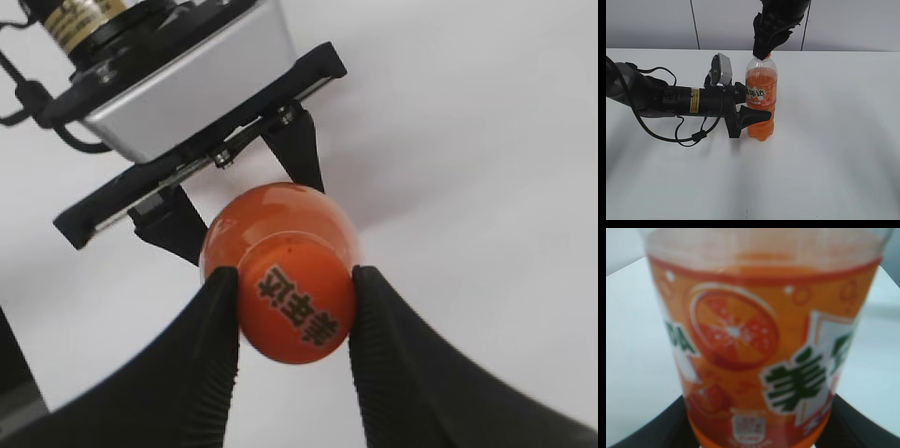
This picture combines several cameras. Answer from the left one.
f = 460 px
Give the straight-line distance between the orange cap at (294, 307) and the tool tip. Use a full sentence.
Distance from the claw tips to the orange cap at (294, 307) is estimated at 16 mm.
